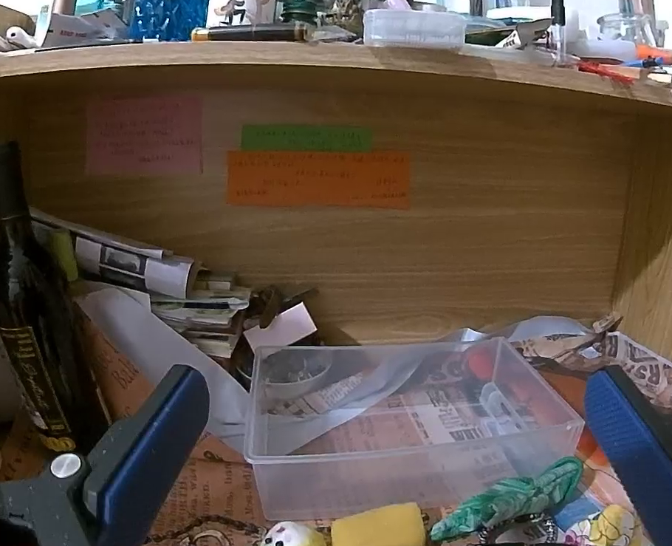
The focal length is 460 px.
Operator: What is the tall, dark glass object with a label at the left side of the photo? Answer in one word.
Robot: Bottle
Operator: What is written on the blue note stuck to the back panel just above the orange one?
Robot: That note is green, not blue.
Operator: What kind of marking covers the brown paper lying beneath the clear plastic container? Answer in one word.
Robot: Text
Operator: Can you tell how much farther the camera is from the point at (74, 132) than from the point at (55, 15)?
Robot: Approx. 204 millimeters.
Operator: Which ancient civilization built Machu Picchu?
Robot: The Inca
